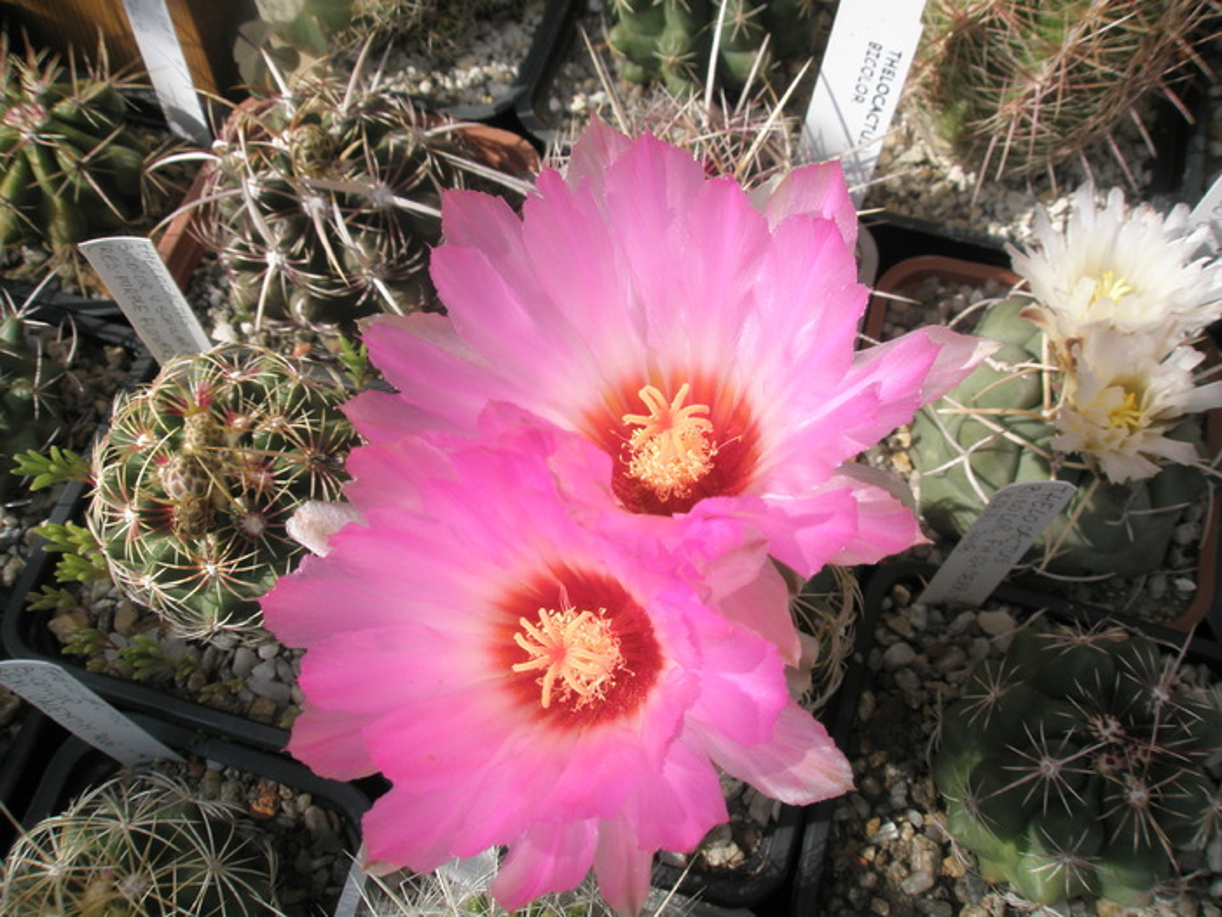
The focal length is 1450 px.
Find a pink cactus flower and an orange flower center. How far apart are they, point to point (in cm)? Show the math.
Pink cactus flower: at (674, 343), depth ≈ 20.9 cm
Orange flower center: at (576, 647), depth ≈ 19.6 cm
Difference across the image ≈ 4.4 cm
Depth difference = 20.9 - 19.6 = 1.3 cm
Total distance = √(difference across the image² + depth difference²) = √(4.4² + 1.3²) = 4.6 cm
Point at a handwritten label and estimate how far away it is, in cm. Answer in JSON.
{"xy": [997, 540], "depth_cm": 26.1}
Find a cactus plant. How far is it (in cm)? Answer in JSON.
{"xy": [336, 198], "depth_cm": 29.0}
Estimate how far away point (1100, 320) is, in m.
0.258
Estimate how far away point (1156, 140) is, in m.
0.364
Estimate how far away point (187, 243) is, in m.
0.348
